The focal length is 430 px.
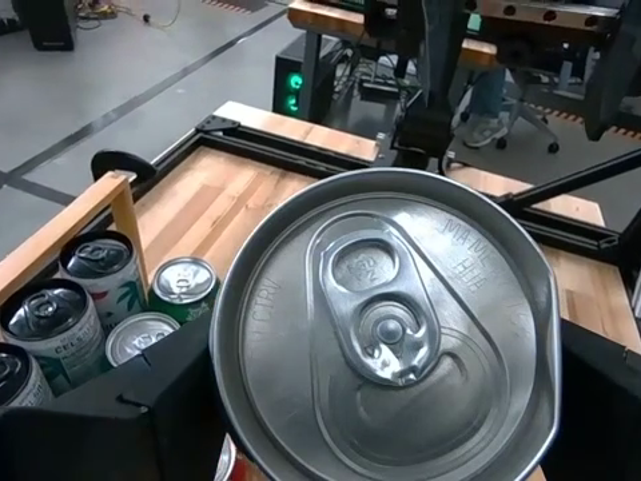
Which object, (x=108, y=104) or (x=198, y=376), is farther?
(x=108, y=104)

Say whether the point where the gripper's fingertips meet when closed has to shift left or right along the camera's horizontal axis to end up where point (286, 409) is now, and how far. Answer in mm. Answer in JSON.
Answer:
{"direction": "left", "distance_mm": 18}

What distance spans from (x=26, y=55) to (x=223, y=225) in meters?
3.246

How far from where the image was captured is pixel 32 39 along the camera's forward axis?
3026 millimetres

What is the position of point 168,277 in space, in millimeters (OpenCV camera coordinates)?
(-132, 32, 378)

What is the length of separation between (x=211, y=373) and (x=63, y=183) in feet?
7.532

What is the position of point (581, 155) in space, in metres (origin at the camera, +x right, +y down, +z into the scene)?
(1.820, -0.591, 2.956)

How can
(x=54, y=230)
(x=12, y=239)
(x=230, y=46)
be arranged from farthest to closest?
(x=230, y=46) → (x=12, y=239) → (x=54, y=230)

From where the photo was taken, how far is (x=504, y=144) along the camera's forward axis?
2903 mm

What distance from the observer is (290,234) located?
0.081 meters

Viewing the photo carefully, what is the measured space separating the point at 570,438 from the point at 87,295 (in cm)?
32.1

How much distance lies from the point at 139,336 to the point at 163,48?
357.7cm

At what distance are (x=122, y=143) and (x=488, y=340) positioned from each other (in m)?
2.567

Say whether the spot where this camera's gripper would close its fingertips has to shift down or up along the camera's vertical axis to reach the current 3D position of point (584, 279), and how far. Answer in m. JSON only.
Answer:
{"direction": "down", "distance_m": 0.040}

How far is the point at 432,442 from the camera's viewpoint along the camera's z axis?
0.226ft

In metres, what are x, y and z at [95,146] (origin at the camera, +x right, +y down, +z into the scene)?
(-1.182, -0.495, 2.294)

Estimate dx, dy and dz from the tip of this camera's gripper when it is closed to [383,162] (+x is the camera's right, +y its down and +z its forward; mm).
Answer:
(99, -158, 656)

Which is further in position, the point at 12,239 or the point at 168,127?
the point at 168,127

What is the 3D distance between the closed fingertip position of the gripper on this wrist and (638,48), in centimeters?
19.0

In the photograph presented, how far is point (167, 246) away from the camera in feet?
1.919

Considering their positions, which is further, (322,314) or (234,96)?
(234,96)

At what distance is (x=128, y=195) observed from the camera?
424 mm

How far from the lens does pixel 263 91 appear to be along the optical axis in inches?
119.46

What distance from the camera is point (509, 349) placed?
0.242 feet

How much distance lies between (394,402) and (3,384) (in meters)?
0.284

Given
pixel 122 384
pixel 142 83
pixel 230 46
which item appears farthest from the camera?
pixel 230 46

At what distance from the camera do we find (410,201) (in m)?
0.083
